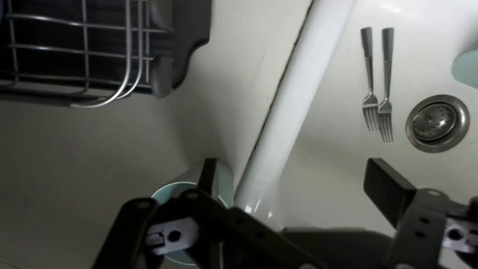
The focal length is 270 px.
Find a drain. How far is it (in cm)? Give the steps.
Pixel: (434, 121)
Edges: (437, 95), (437, 152)
Size in the image = 152 - 95 = 57 px
Actual size ~ 11.1 cm
Depth = focal length * actual size / size in the image = 270 * 11.1 / 57 = 52.6 cm
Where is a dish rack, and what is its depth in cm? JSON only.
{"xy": [86, 48], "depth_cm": 31.3}
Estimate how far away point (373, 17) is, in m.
0.490
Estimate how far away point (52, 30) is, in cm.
31.5
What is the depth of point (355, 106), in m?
0.535
